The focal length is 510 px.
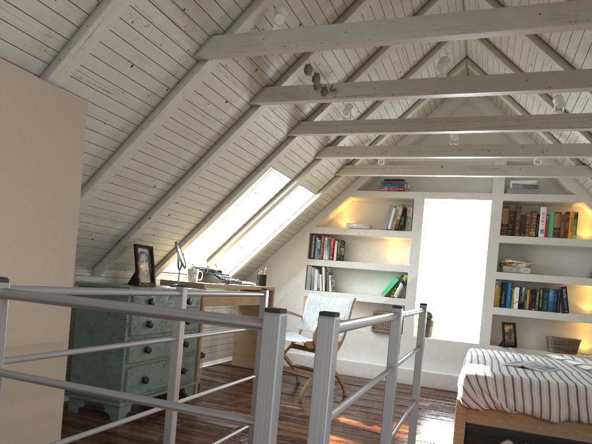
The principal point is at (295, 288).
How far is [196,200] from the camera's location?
11.4ft

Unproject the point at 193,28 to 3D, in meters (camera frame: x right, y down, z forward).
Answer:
(-0.45, -1.14, 2.23)

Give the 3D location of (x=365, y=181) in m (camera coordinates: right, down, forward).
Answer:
(0.69, -1.06, 5.06)

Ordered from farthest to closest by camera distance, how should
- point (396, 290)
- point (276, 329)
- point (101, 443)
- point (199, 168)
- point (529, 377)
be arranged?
point (396, 290)
point (199, 168)
point (529, 377)
point (101, 443)
point (276, 329)

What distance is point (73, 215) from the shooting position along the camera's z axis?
2.10 meters

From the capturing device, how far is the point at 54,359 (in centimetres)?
207

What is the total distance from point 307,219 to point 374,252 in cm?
77

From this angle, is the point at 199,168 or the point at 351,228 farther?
the point at 351,228

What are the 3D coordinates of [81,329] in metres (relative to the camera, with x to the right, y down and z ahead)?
(-1.25, 0.24, 2.96)

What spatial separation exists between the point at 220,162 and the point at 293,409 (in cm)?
172

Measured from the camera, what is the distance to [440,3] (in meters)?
3.25

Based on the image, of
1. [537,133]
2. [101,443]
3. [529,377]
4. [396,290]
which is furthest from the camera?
[396,290]

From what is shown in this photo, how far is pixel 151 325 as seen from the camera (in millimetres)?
3010

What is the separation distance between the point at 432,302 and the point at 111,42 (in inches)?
156

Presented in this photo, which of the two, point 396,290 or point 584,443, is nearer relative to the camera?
point 584,443

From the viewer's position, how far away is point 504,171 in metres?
4.12

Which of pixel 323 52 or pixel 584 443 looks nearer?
pixel 323 52

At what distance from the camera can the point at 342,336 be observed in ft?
13.2

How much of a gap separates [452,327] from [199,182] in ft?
9.80

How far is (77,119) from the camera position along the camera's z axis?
2.07 m

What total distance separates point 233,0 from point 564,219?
3.52 m

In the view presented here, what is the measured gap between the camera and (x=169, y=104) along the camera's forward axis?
8.09 feet

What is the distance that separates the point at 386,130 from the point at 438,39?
125 cm
